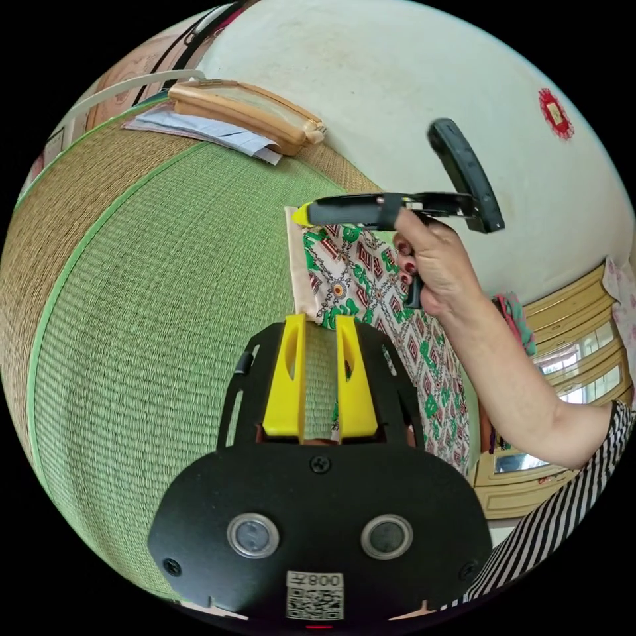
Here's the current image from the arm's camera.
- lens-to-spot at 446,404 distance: 0.462 meters.
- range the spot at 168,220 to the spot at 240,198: 0.124 meters.
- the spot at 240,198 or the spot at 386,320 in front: The spot at 240,198.
